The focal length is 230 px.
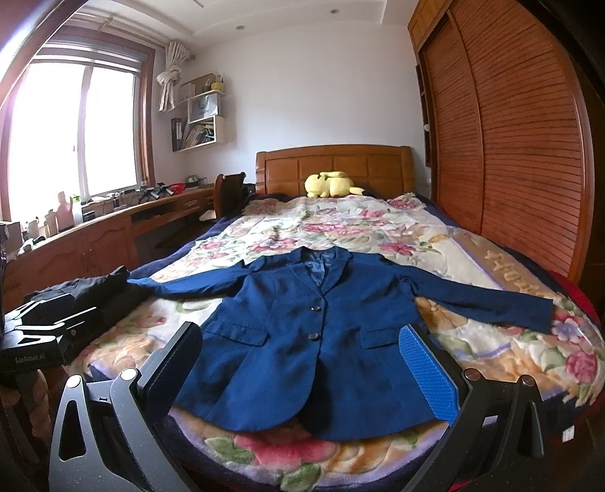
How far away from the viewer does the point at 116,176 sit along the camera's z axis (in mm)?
1361

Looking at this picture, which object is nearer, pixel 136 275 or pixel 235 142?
pixel 136 275

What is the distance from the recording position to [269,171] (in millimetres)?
2015

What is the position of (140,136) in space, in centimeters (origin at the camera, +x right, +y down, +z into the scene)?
(-144.0, -107.7, 148.1)

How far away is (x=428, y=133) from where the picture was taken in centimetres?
152.7

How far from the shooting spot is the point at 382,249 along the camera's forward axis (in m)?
0.806

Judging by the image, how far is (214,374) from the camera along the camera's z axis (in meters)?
0.305

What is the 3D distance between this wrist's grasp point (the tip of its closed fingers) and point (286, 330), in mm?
323

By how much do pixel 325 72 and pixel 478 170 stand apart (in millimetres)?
1663

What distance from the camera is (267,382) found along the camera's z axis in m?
0.286

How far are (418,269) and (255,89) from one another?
224.3 cm

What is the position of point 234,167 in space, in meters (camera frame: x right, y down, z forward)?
(-0.686, -0.903, 2.153)

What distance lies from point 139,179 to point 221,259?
60.14 inches

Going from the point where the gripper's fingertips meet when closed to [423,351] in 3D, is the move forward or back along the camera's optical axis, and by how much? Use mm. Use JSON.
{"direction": "back", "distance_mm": 46}

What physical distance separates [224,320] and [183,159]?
2289mm

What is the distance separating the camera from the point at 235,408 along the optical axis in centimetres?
24.7

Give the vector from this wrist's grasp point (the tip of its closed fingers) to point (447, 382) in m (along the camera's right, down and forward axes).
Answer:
(0.050, 0.007, -0.068)

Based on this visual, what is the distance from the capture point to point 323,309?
0.504 m

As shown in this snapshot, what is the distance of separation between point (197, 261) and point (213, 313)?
44.6 cm

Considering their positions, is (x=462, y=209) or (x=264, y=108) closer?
(x=462, y=209)

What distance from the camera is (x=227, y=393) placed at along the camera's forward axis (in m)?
0.275

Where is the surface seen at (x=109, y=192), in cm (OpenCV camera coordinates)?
(-149.6, -50.0, 128.5)

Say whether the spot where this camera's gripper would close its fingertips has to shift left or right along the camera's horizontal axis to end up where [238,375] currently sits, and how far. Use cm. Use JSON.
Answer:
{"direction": "left", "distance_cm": 10.0}

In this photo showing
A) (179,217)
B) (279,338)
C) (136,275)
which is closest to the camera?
(279,338)

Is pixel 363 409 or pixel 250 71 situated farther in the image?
pixel 250 71

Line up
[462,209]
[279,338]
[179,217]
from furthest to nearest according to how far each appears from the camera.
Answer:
[179,217] → [462,209] → [279,338]

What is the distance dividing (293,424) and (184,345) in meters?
0.223
